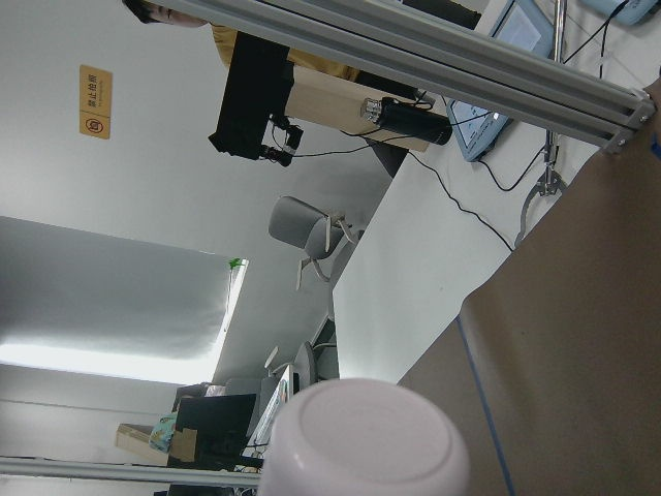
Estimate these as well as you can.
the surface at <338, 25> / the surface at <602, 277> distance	40.4 cm.
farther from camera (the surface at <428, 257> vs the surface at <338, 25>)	The surface at <428, 257>.
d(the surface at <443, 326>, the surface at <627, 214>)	56.1 cm.
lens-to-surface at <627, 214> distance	53.3 cm.
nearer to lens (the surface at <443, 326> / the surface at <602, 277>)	The surface at <602, 277>.
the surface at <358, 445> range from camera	13.7 cm.
